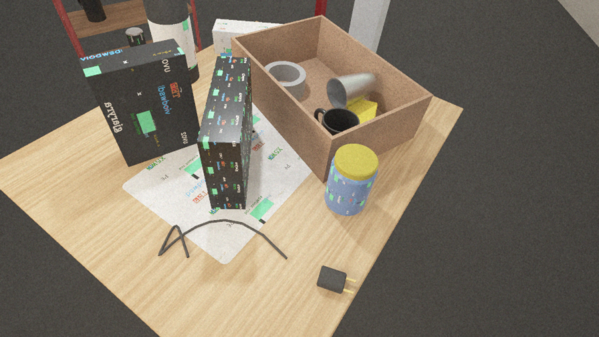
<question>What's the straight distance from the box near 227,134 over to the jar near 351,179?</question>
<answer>Around 204 millimeters.</answer>
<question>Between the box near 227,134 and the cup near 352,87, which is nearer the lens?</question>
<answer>The box.</answer>
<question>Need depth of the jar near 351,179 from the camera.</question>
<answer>Around 533 millimeters.</answer>
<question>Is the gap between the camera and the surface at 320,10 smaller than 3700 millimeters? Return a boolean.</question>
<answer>True</answer>
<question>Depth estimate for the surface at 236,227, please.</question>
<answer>Around 579 millimeters.</answer>
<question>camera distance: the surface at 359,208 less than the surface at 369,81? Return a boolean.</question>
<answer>True</answer>
